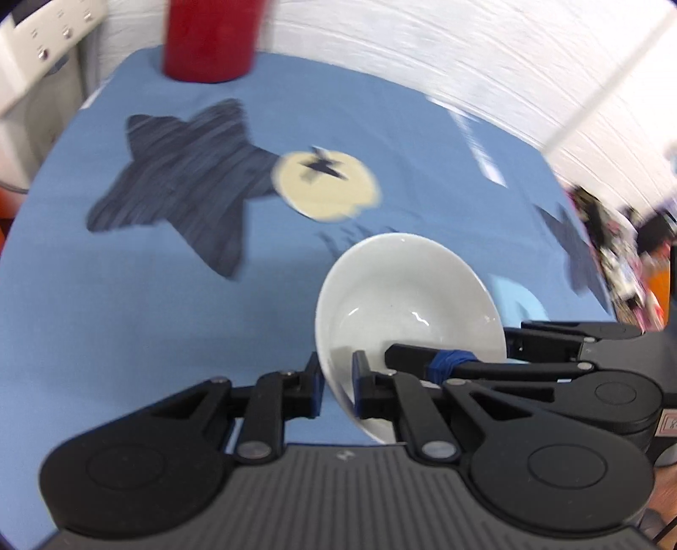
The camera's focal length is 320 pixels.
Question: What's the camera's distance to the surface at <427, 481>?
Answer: 50 mm.

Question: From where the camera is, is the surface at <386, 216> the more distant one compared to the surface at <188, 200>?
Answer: Yes.

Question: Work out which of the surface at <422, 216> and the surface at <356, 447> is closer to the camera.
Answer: The surface at <356, 447>.

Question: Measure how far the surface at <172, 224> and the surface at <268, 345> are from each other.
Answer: 127 mm.

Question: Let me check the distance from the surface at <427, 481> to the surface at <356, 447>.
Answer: 17 mm.

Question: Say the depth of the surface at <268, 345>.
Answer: 218 mm.

